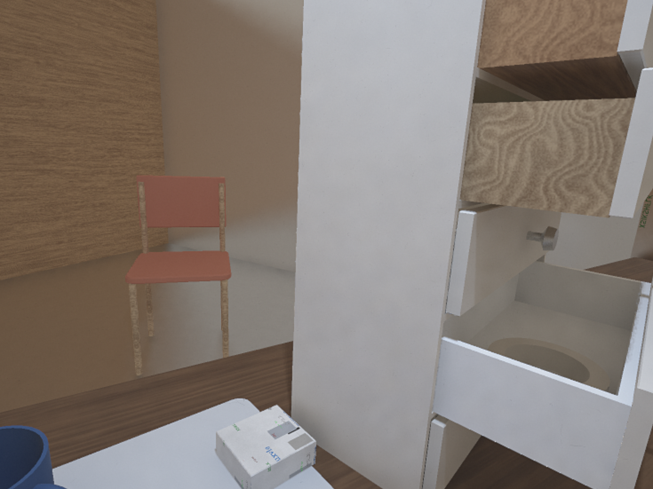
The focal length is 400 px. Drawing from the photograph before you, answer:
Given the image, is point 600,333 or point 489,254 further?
point 600,333

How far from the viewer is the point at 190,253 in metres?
2.04

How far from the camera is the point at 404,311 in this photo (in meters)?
0.35

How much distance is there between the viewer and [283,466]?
1.284 ft

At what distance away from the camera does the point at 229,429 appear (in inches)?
16.72

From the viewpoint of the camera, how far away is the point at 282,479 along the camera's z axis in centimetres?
39.5

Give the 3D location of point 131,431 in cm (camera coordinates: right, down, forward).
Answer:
(-22.6, 21.7, 45.5)

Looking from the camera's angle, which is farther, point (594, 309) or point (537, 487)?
point (594, 309)

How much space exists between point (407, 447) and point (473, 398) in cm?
8.5

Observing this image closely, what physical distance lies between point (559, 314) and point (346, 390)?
373 millimetres

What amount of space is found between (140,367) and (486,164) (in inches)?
72.42

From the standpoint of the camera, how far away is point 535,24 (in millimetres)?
265

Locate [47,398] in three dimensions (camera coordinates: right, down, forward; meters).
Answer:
(-1.119, 0.616, 1.567)

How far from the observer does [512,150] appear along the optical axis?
0.935 feet

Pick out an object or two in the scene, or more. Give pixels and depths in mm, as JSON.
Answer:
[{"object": "box", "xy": [265, 451], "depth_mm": 397}]

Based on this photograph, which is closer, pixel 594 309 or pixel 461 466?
pixel 461 466

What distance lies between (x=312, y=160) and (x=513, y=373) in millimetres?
255

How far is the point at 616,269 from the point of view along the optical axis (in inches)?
49.34
